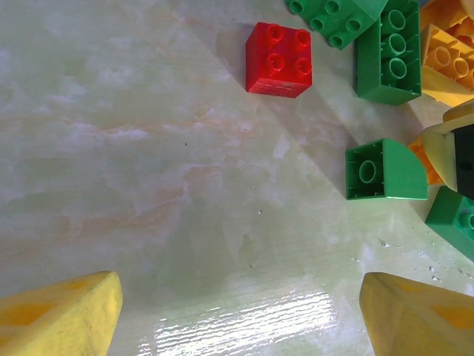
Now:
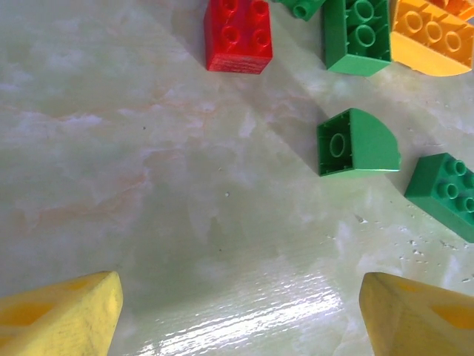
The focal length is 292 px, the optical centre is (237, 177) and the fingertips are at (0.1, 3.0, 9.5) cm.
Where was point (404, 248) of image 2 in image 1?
[423, 274]
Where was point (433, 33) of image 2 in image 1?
[460, 68]
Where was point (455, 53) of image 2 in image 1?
out of view
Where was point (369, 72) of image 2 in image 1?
[397, 102]
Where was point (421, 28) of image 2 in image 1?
[449, 63]
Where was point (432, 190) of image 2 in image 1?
[454, 219]
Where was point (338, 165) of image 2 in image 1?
[369, 191]
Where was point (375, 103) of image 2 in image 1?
[401, 131]
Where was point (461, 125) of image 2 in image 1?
out of view
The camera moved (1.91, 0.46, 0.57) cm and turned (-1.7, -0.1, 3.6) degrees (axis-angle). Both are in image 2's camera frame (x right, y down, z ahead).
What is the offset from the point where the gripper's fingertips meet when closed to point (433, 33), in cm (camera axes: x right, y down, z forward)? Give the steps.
Same point in image 1: (460, 68)
Lens distortion: small
Without the rotation = (460, 68) rotated by (1.7, 0.1, -3.6) degrees = (456, 44)
Parallax in x = 456 - 433 = 23 px
Pixels from centre = 456 - 237 = 219 px
Depth = (focal length * move right - pixels from centre * move ahead) / parallax = (292 * 1.91 - 219 * 0.57) / 23 = (557.72 - 124.83) / 23 = 432.89 / 23 = 18.8 cm
Right of the camera: about 12.8 cm
Down from the camera: about -9.4 cm
Offset = (right, down, depth) - fingertips = (12.8, -9.4, 18.8) - (0.1, 3.0, 9.5) = (12.7, -12.4, 9.3) cm
Would the fingertips close on that exact spot? no
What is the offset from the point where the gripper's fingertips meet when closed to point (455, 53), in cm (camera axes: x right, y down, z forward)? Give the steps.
Same point in image 1: out of view, so can't triangulate
Depth: about 18.6 cm
Right of the camera: about 14.1 cm
Down from the camera: about -8.0 cm
Offset = (right, down, depth) - fingertips = (14.1, -8.0, 18.6) - (0.1, 3.0, 9.5) = (14.0, -11.0, 9.1) cm
Would the fingertips close on that exact spot? no
